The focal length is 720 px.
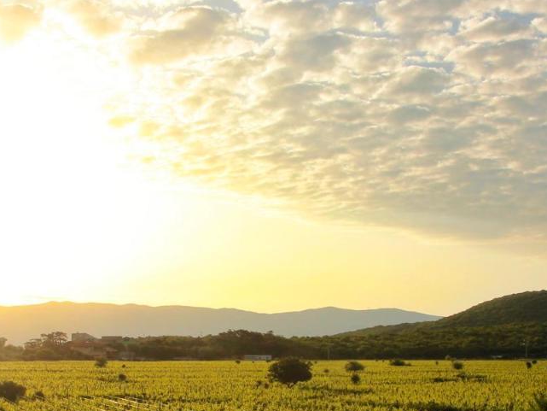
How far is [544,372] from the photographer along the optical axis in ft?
211

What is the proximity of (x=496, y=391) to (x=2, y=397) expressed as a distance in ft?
109

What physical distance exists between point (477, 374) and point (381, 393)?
18.3 meters

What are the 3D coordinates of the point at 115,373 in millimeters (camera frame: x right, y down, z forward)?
(-16944, 18059, 75049)

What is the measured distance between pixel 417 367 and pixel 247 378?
21317 millimetres

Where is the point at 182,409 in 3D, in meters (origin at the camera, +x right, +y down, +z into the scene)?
(-5.41, 12.10, 41.47)

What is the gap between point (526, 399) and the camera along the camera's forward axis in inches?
1618

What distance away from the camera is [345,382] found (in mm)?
58133

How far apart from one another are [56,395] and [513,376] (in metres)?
37.0

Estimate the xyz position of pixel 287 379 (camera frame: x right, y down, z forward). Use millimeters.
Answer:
(1092, 14097, 57197)

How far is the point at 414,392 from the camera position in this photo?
156 ft

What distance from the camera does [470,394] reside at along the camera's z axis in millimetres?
44966

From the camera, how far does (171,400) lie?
158 ft

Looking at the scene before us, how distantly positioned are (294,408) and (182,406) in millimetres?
7223

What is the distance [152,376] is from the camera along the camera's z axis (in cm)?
7002

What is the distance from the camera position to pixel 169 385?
57196 mm

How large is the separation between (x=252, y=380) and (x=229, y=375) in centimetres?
835

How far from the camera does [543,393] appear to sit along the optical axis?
41.2 meters
